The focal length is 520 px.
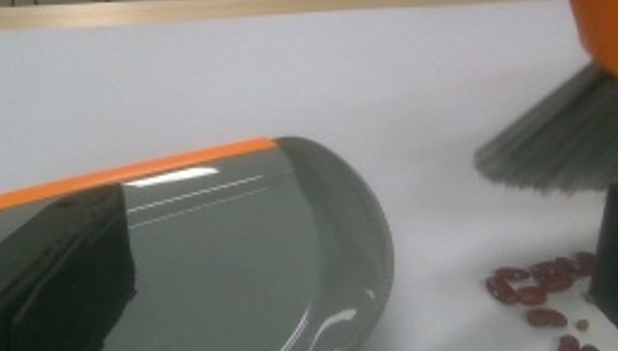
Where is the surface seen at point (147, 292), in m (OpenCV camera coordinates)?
(-0.060, 0.043, 0.194)

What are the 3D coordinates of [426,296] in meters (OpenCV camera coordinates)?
(0.049, 0.050, 0.217)

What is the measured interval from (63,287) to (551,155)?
7.49 inches

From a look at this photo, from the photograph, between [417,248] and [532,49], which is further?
[532,49]

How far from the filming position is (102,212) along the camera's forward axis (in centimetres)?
7.9

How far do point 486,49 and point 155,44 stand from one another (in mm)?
282

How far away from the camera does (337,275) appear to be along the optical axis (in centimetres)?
21.8

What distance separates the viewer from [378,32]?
448 millimetres

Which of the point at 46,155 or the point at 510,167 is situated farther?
the point at 46,155

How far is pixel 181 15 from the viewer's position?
1.523ft

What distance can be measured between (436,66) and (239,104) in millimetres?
176

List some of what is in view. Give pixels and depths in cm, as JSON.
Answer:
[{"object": "grey dustpan", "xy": [208, 282], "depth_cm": 20.2}]

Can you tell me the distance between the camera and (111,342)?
17.4 centimetres

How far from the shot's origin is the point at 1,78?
29.7cm

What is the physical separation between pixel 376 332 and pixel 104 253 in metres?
0.141

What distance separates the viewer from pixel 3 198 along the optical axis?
218 mm

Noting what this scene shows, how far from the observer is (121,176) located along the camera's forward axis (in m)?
0.239

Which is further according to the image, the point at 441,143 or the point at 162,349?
the point at 441,143
